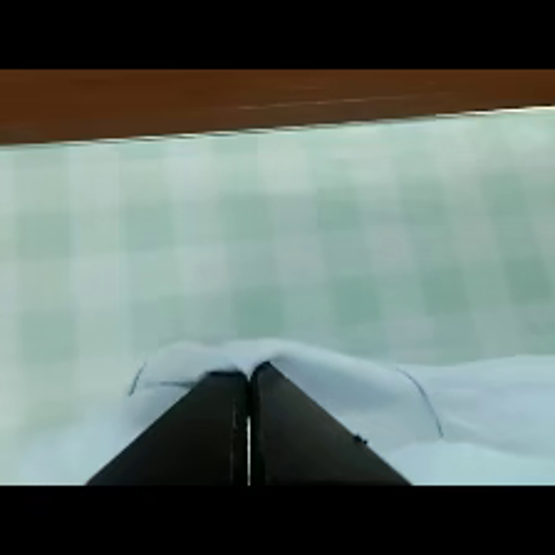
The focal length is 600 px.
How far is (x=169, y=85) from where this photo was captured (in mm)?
488

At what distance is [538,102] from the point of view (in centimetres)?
54.8

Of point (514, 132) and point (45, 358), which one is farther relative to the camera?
point (514, 132)

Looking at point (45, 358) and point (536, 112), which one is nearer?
point (45, 358)

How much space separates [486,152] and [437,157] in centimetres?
4.7

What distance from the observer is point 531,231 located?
1.655 feet

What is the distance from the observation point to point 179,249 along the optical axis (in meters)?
0.450

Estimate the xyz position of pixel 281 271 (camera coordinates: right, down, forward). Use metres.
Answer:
(0.018, -0.012, 0.458)

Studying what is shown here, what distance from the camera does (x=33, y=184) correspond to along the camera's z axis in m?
0.449

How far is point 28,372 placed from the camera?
0.408 m

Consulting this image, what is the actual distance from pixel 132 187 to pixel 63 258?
0.250 feet

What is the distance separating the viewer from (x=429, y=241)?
1.595 feet

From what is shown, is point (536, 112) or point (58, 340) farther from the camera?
point (536, 112)

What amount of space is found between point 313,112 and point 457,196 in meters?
0.141

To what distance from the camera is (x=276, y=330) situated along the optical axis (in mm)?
446

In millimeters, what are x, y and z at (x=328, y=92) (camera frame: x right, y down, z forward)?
(60, -168, 513)

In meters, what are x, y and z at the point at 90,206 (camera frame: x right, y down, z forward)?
(-0.127, -0.061, 0.450)

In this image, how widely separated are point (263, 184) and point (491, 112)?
8.90 inches

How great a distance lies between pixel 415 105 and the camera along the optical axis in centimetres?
52.5

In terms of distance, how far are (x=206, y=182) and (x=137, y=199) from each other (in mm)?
56

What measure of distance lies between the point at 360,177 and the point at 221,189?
11.6 cm
